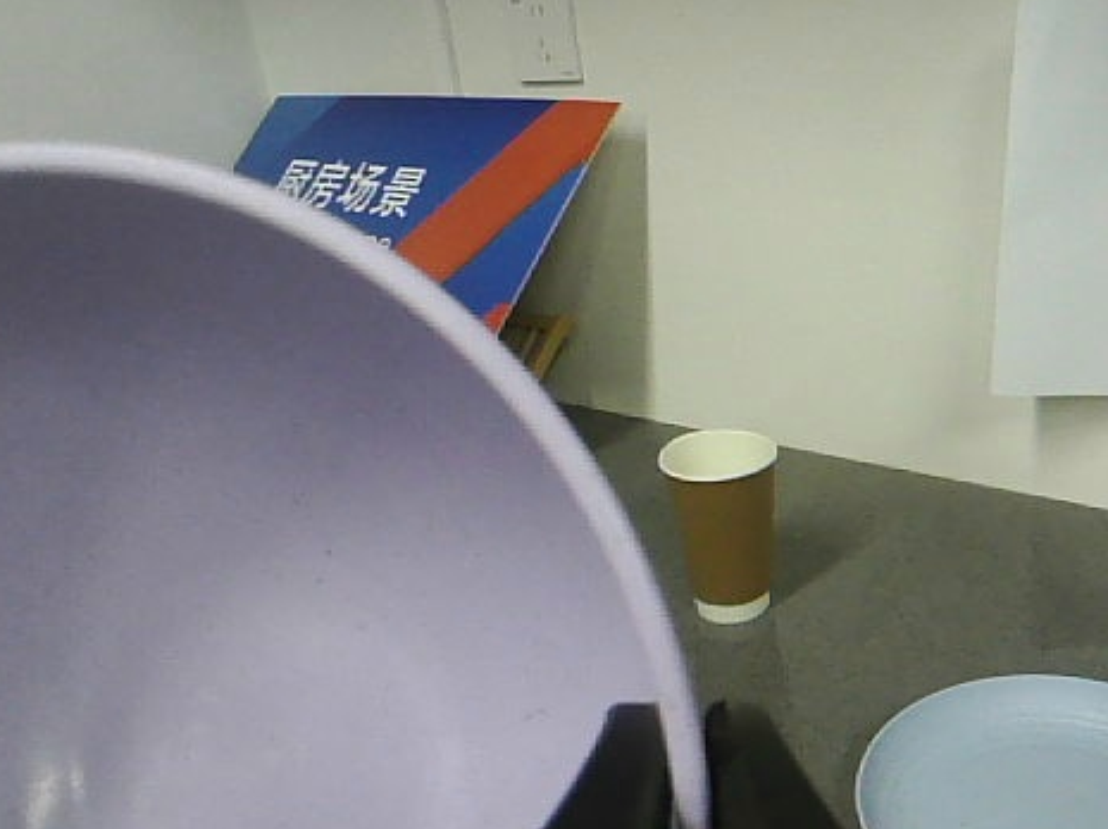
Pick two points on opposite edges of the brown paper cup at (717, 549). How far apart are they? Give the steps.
Real span ≈ 14.7 cm
Endpoints: (717, 429), (717, 622)
Span in pixels = 622 − 429 = 193 px
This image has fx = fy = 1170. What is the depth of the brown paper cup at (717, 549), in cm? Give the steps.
Depth = focal length × real span / span in pixels = 1170 × 14.7 / 193 = 89.1 cm
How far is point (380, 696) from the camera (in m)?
0.164
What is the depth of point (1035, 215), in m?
0.874
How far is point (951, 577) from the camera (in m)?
0.919
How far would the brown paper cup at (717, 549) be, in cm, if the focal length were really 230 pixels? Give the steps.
Depth = focal length × real span / span in pixels = 230 × 14.7 / 193 = 17.5 cm
